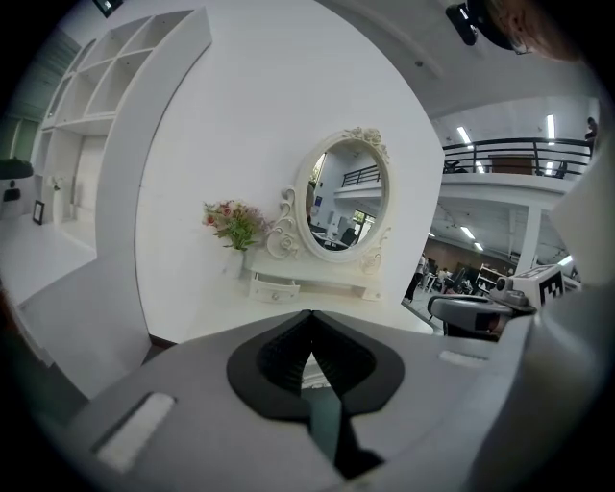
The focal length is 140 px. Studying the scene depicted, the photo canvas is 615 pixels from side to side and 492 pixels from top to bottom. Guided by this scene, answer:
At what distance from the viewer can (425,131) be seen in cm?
74.7

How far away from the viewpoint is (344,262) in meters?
0.746

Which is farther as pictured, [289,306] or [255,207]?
[255,207]

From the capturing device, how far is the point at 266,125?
505 mm

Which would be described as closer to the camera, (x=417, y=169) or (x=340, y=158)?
(x=340, y=158)

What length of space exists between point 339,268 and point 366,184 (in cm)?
47.2

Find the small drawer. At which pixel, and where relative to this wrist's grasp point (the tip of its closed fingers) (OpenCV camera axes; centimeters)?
(278, 285), offset (-11.7, 9.1, 37.6)

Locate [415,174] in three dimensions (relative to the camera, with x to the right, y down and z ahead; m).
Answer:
(0.711, -0.469, 0.791)

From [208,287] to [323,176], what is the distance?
2.391ft

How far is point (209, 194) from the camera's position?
51.5 centimetres

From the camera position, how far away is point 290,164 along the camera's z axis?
577 mm

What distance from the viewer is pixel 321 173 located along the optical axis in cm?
62.6

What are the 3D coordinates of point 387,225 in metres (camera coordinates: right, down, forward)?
(0.442, -0.107, 0.760)

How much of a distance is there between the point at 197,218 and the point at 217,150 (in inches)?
11.76

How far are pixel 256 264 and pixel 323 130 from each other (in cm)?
66.2

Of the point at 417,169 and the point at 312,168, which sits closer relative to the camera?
the point at 312,168

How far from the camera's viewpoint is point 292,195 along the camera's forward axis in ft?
1.900

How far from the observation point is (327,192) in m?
0.663
